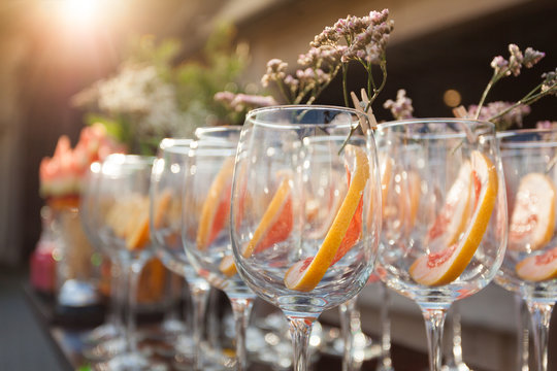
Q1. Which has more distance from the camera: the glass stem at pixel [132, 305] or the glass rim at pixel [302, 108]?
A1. The glass stem.

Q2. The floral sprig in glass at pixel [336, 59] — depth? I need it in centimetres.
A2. 48.2 centimeters.

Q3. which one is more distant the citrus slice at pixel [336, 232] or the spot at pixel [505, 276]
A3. The spot at pixel [505, 276].

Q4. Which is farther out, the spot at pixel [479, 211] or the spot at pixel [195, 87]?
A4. The spot at pixel [195, 87].

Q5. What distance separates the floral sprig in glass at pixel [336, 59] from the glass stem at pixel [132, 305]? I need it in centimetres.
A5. 49.6 centimeters.

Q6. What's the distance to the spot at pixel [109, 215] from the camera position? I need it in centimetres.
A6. 87.4 centimeters.

